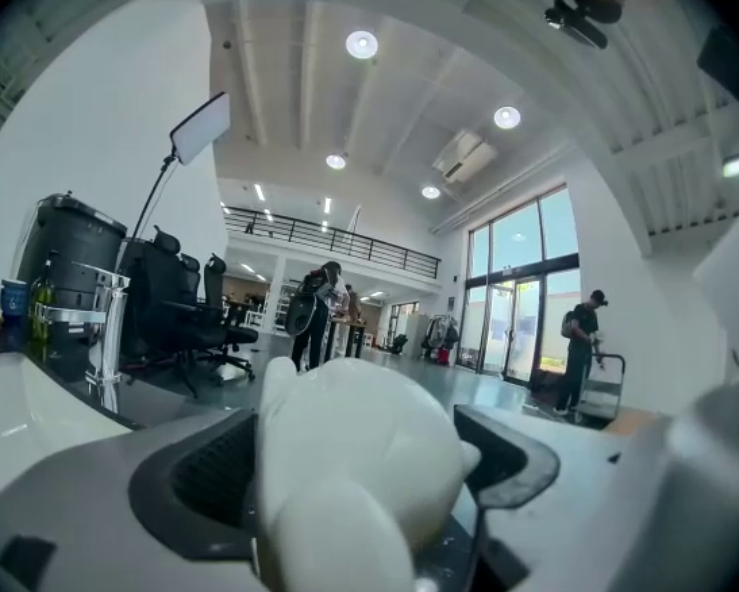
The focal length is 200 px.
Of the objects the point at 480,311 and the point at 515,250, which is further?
the point at 480,311

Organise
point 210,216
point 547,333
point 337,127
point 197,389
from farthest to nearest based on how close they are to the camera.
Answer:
point 337,127 > point 547,333 > point 210,216 > point 197,389

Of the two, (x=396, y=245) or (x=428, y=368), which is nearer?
(x=428, y=368)

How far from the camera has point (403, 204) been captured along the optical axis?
686.2 cm

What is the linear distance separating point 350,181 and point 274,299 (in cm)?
458.9

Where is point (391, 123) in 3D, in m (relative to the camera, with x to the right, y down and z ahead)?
(0.624, -4.630, 4.598)

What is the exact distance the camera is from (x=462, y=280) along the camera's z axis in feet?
19.922

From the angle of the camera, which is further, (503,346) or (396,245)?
(396,245)

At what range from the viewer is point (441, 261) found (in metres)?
7.082

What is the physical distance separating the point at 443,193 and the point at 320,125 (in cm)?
443.0

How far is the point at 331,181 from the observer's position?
6.342m

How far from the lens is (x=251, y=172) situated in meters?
5.731

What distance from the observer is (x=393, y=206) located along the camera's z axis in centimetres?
680.9

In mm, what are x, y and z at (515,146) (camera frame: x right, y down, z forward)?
(3606, -3702, 3841)

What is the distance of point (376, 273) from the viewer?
6.418m

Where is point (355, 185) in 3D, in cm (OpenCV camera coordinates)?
(-43.0, -375.7, 650.3)

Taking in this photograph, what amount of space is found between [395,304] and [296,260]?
153.27 inches

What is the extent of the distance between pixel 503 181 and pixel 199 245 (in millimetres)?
6534

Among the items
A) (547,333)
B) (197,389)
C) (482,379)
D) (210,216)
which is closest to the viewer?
(197,389)

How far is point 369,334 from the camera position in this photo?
7.543m

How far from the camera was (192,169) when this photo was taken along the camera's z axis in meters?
1.885

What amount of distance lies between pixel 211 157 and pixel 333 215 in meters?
5.278

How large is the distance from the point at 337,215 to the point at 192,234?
570.0 centimetres
